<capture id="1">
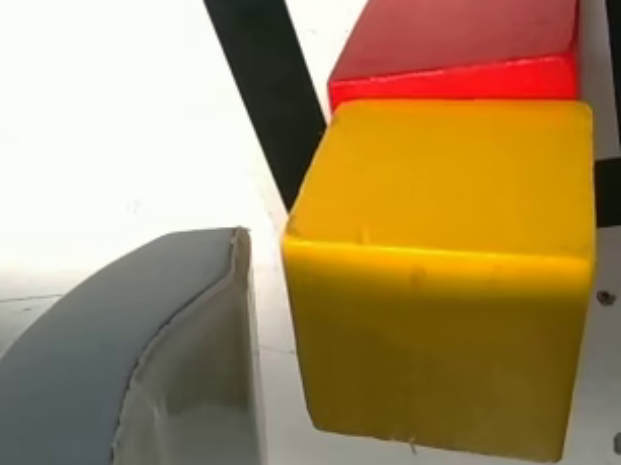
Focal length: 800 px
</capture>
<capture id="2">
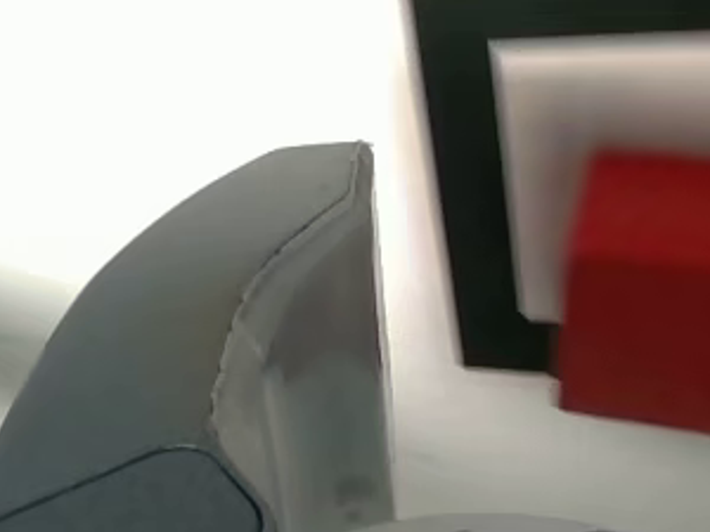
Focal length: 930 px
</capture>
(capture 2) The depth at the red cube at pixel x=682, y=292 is 0.168 metres.
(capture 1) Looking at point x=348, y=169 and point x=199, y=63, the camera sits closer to point x=348, y=169.
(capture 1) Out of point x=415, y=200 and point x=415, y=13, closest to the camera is point x=415, y=200.
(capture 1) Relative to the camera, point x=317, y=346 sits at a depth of 0.112 metres.
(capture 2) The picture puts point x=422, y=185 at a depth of 0.216 metres.
